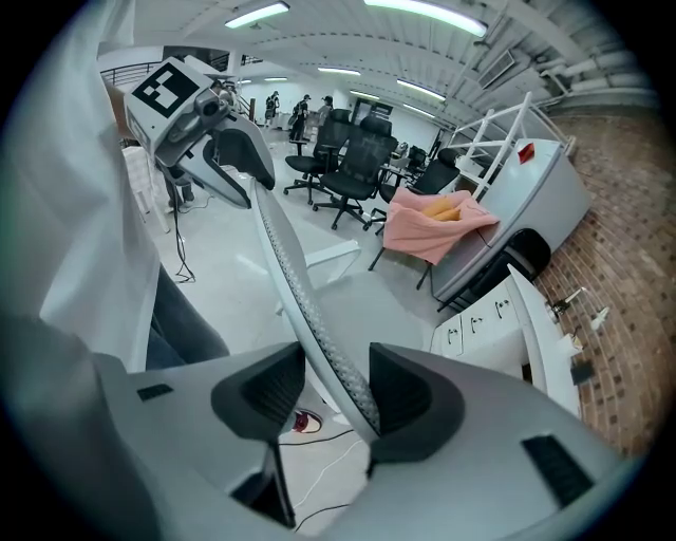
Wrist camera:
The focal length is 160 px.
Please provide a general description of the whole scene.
A wide-angle view from a gripper shows its dark-padded jaws around the back of a white chair, with a second gripper bearing a black-and-white marker at the upper left. Behind it are several black wheeled chairs, a cloth draped over a seat, white furniture and a brick surface on the right. A few people stand in the background beneath bright ceiling lights.
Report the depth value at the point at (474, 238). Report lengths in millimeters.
That's 1020 millimetres.
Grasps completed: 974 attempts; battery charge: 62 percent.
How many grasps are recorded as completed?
974 attempts
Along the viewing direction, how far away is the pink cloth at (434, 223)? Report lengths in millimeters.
Looks like 991 millimetres.
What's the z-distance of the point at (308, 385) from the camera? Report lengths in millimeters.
I'd say 711 millimetres.
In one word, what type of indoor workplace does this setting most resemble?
Office
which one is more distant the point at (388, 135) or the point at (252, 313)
The point at (388, 135) is further.
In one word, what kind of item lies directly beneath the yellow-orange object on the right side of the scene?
Cloth
